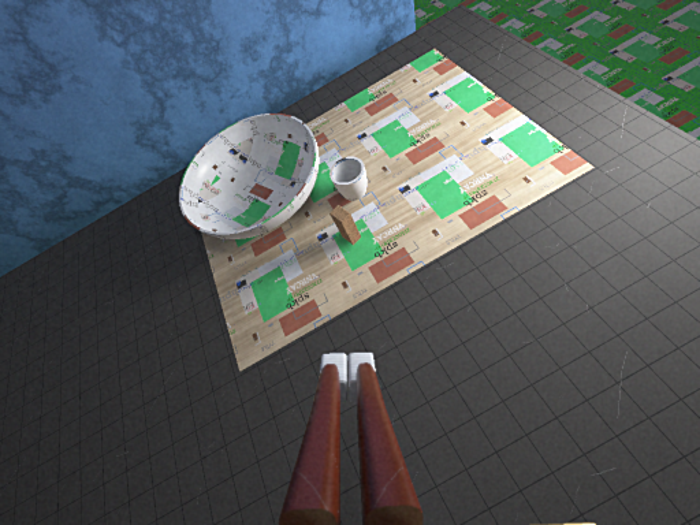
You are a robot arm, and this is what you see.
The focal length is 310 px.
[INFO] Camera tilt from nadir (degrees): 30
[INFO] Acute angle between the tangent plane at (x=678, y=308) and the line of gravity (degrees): 90
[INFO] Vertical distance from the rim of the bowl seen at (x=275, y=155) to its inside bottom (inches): 2.8
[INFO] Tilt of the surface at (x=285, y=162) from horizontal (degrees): 28
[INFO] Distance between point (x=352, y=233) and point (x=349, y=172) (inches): 4.7
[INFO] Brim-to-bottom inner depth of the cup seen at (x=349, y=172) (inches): 1.9
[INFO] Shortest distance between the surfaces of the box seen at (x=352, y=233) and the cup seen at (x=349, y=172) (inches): 1.8
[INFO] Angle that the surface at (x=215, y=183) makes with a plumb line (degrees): 50
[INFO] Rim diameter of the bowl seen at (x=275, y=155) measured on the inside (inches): 9.4
